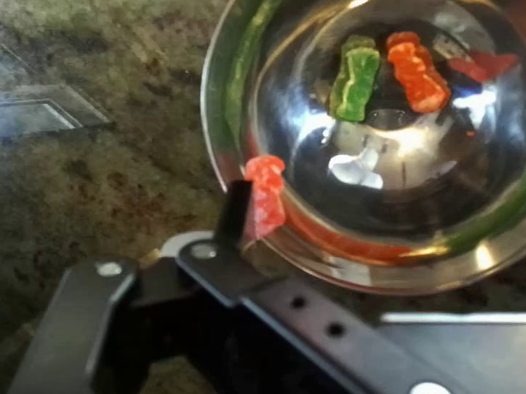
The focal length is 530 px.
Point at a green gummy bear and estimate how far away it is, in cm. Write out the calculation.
Pixel: (355, 79)
Endpoints: (350, 120), (365, 47)
Apparent span = sqrt((365 - 350)**2 + (120 - 47)**2) = 75 px
True span ~ 2.9 cm
Distance from the camera = focal length * true span / apparent span = 530 * 2.9 / 75 = 20.5 cm
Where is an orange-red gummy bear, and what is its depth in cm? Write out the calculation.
Pixel: (417, 73)
Endpoints: (401, 43), (436, 111)
Apparent span = sqrt((436 - 401)**2 + (111 - 43)**2) = 76 px
True span ~ 2.9 cm
Distance from the camera = focal length * true span / apparent span = 530 * 2.9 / 76 = 20.2 cm
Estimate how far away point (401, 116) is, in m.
0.207
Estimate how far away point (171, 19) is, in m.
0.237
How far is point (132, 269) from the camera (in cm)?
10.9
